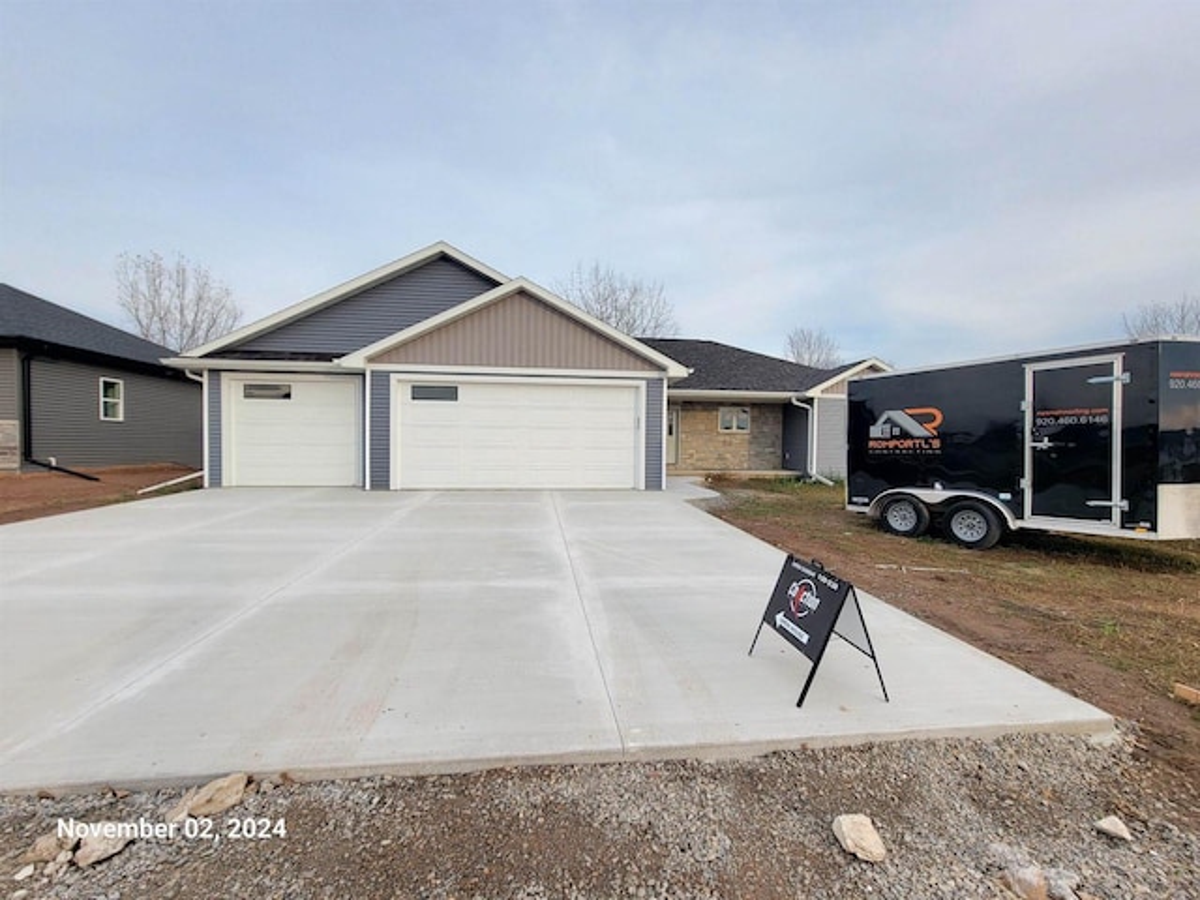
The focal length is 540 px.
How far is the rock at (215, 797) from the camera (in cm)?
212.9
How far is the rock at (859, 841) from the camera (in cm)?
195.2
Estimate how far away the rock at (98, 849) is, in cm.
187.9
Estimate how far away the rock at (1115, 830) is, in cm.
204.0
